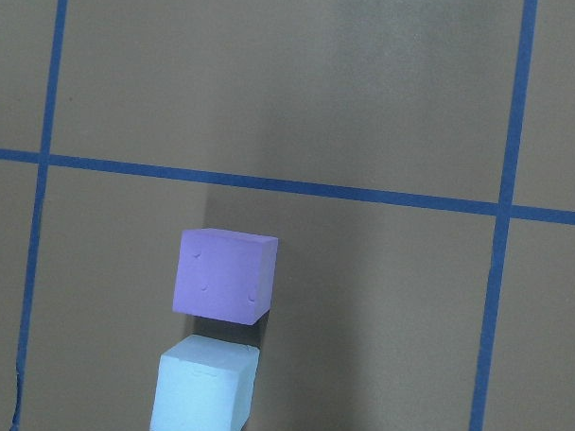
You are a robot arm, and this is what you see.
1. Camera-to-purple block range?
around 315 millimeters
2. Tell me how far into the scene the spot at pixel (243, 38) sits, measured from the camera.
around 374 millimeters
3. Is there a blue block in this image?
yes
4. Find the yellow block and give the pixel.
I can't tell, because I don't see any yellow block.
